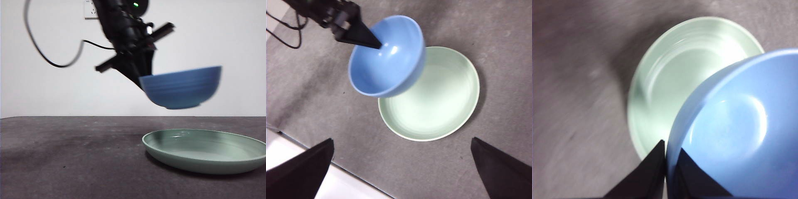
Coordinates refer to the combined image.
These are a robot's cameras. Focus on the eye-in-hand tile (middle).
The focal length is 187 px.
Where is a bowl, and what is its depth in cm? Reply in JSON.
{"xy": [387, 62], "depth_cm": 34.3}
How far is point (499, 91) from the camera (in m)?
0.336
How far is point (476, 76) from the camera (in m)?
0.332
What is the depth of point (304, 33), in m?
0.638
